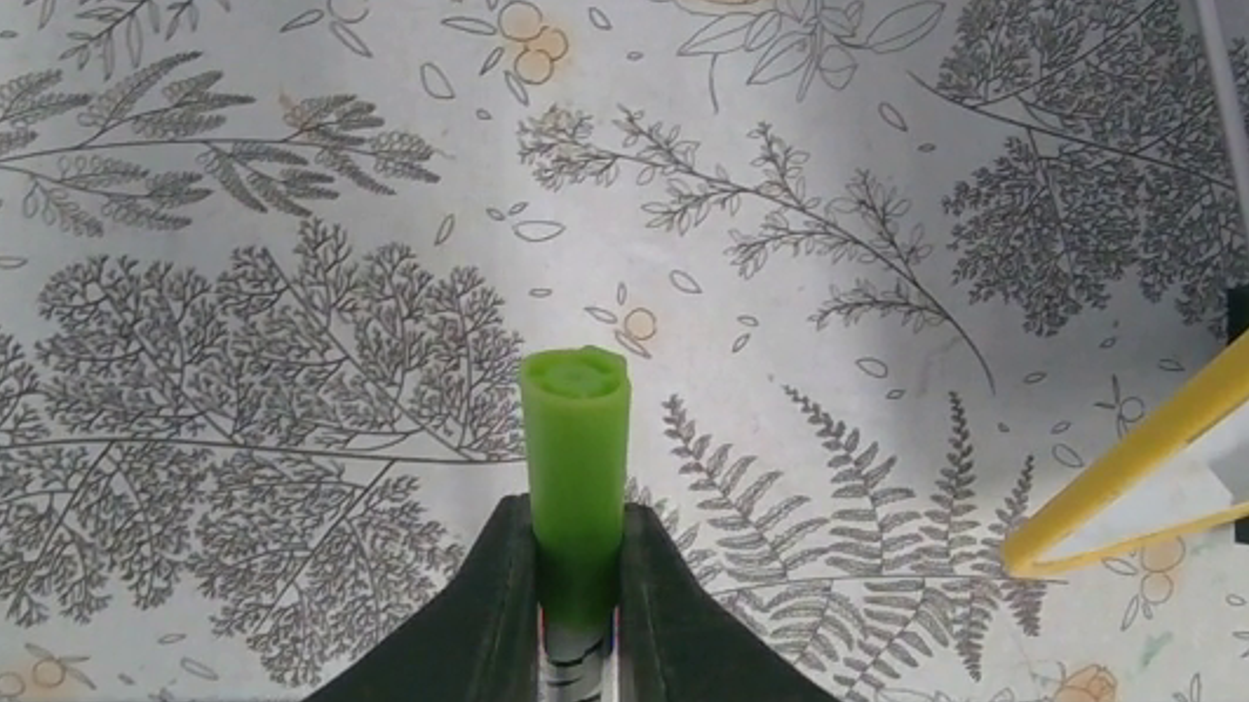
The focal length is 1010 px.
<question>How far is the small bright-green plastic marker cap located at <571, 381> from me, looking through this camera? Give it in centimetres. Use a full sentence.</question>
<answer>Along the camera's viewing axis, the small bright-green plastic marker cap located at <571, 381> is 10.7 cm out.</answer>
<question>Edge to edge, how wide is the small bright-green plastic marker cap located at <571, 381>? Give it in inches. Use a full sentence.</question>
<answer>Measured across, the small bright-green plastic marker cap located at <571, 381> comes to 0.4 in.</answer>
